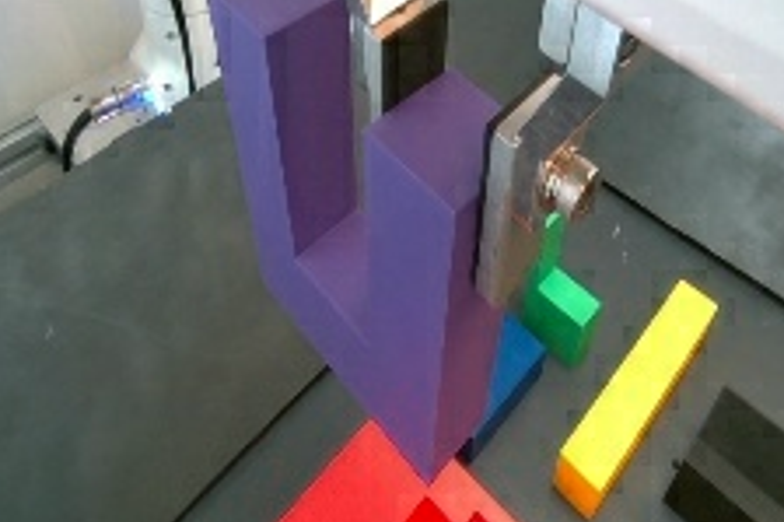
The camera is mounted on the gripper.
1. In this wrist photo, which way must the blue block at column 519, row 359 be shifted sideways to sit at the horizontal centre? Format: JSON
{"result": "left"}
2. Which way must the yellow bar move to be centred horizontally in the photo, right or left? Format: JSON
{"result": "left"}
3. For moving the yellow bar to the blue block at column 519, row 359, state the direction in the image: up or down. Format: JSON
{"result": "up"}
